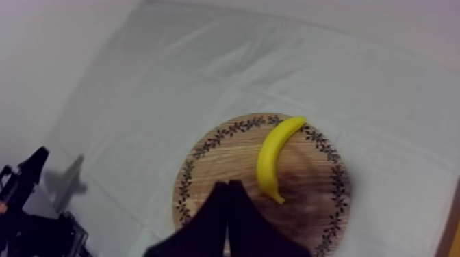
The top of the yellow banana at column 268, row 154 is 0.041 m above the table.
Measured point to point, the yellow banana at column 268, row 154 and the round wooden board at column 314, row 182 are 0.089 m apart.
